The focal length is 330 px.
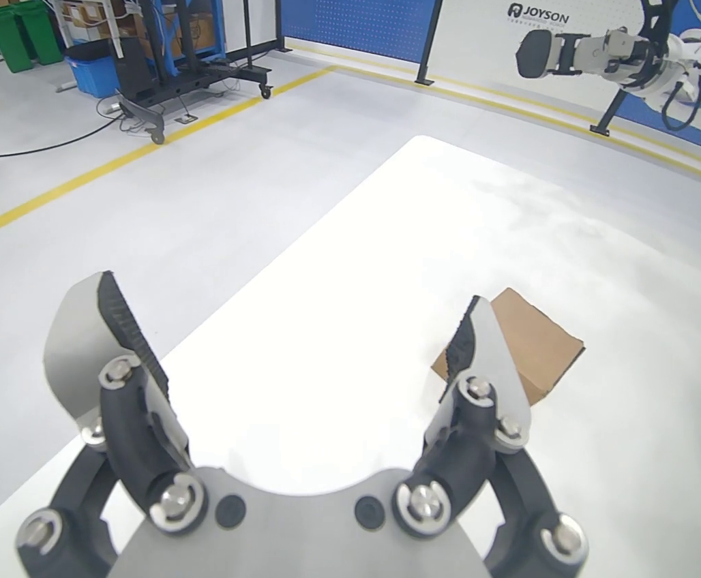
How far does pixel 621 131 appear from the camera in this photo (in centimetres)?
257.6

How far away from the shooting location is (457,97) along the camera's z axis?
2826mm

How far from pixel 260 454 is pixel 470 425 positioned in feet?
0.778

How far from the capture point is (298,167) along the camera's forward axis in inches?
68.86

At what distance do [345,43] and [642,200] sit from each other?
8.837ft

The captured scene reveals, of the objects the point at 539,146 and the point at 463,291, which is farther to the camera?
the point at 539,146

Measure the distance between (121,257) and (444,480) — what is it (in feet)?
4.699

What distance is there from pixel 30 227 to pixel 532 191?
1.803 meters

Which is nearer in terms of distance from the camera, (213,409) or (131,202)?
(213,409)

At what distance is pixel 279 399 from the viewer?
0.988 ft

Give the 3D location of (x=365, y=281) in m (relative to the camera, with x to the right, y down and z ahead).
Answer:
(0.018, -0.010, 0.428)

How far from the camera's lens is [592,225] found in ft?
1.985

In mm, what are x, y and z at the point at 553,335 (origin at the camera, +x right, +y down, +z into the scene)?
(185, 43, 321)

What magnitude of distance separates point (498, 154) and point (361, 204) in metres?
1.990

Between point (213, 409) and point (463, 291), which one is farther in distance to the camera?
point (463, 291)

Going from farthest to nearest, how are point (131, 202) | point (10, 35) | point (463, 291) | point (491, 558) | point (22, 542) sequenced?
1. point (10, 35)
2. point (131, 202)
3. point (463, 291)
4. point (491, 558)
5. point (22, 542)

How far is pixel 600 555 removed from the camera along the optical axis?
275 mm

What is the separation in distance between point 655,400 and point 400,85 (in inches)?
122.51

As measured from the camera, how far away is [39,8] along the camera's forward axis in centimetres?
231.3

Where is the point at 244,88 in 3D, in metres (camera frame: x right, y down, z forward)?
(-0.836, -1.609, 2.455)

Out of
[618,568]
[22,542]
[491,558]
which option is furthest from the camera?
[618,568]

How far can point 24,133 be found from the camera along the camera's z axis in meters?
1.683

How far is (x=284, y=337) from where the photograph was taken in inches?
13.70
